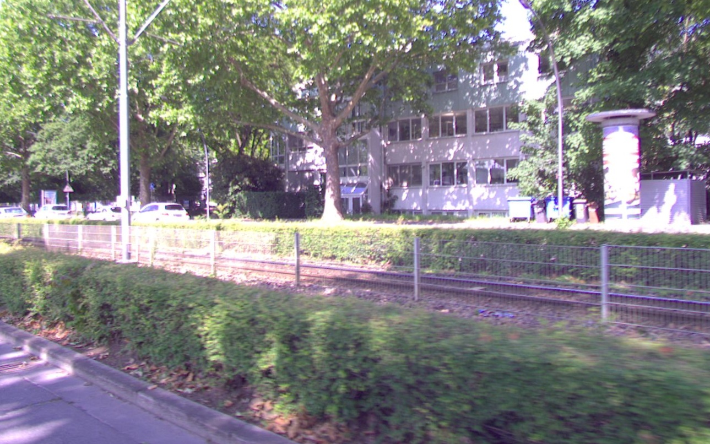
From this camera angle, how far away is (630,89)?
21.2 meters

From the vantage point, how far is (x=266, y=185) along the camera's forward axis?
4166cm

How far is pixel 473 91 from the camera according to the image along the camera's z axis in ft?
119

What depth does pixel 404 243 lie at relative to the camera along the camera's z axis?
38.6 ft

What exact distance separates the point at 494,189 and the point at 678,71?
15983mm

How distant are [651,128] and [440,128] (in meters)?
17.4

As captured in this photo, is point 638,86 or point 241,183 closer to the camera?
point 638,86

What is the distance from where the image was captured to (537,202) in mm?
25557

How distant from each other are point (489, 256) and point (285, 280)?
152 inches

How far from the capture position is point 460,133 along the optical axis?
3733 cm

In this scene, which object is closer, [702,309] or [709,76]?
[702,309]

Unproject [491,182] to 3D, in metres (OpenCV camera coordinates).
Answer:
(8.97, -2.52, 35.96)

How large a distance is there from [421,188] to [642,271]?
3095 cm

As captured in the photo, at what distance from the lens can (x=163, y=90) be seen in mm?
38035

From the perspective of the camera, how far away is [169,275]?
36.4 ft

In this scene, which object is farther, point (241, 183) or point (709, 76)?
point (241, 183)

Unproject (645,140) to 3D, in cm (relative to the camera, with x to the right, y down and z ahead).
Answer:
(1176, -321, 2197)

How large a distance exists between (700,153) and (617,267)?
1639 cm

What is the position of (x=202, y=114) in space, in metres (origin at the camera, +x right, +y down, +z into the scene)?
(-9.22, -6.36, 33.33)

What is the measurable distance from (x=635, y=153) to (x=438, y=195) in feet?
63.7

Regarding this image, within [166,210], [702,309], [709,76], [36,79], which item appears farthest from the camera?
[36,79]

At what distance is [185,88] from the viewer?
33.8m

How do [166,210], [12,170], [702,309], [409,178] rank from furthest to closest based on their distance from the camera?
[12,170] → [409,178] → [166,210] → [702,309]
